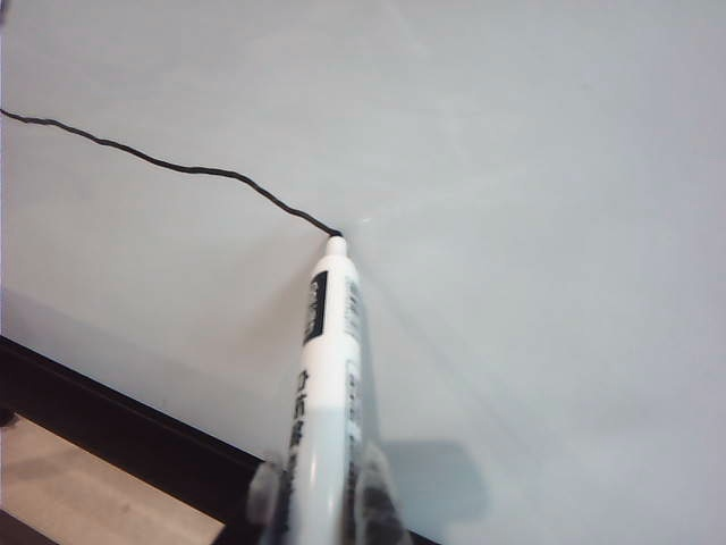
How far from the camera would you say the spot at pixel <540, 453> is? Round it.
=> 19cm.
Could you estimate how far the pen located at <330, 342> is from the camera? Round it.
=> 12cm.
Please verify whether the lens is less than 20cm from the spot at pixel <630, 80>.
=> Yes.
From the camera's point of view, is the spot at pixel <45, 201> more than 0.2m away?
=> Yes.
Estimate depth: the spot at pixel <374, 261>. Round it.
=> 18cm.
